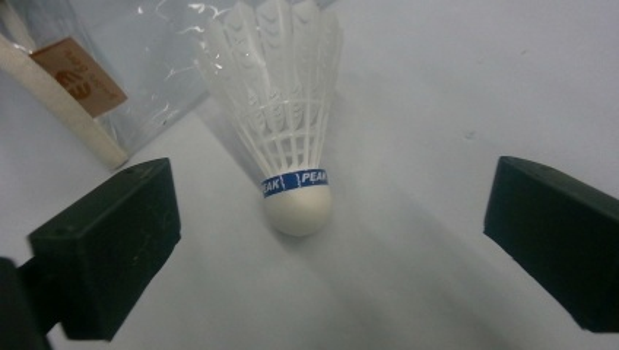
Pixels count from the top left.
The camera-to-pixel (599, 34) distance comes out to 151 mm.
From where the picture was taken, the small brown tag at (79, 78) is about 128 mm away.
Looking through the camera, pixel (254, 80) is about 118 mm away.
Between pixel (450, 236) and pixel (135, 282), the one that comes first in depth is pixel (135, 282).
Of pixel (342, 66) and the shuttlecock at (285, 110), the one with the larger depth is pixel (342, 66).
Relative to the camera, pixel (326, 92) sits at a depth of 124 mm.
